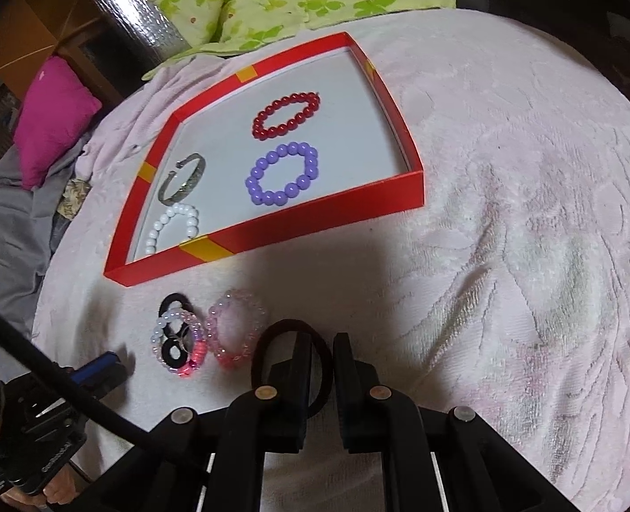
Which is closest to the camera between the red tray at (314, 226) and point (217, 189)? The red tray at (314, 226)
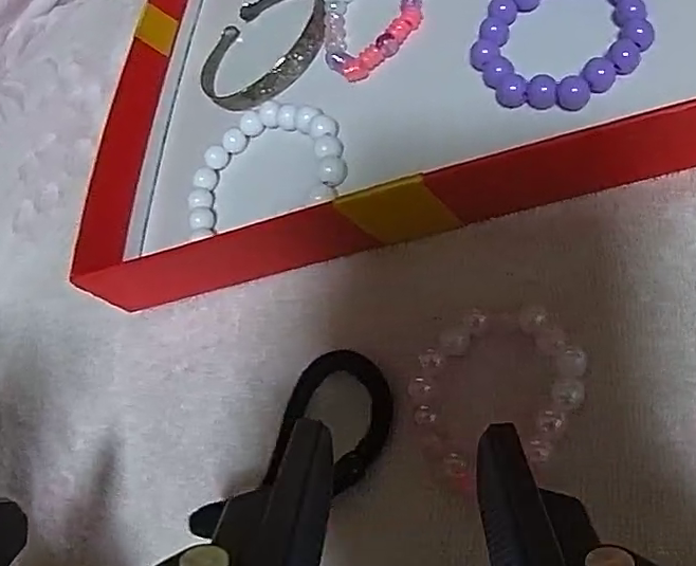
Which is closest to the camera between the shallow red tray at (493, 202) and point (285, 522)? Point (285, 522)
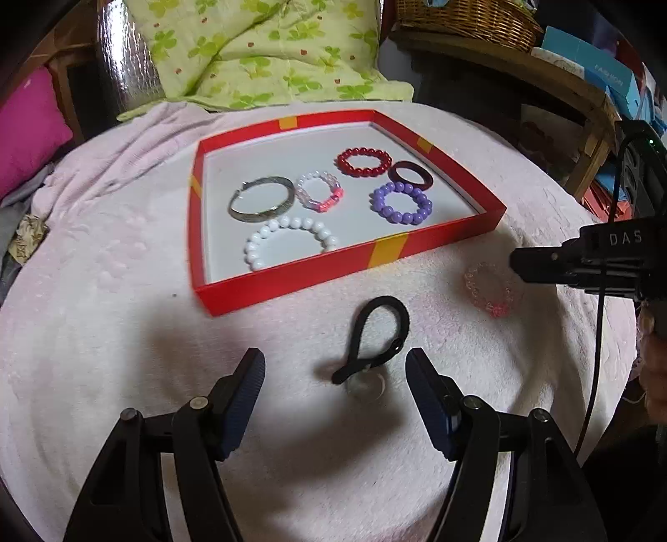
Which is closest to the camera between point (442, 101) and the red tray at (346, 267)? The red tray at (346, 267)
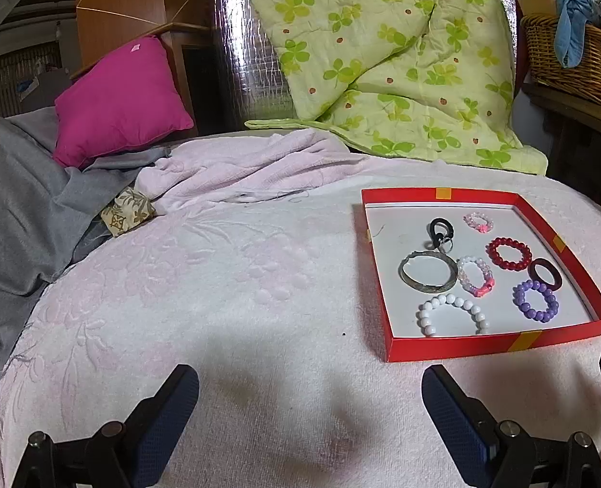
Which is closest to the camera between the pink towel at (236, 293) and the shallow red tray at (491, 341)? The shallow red tray
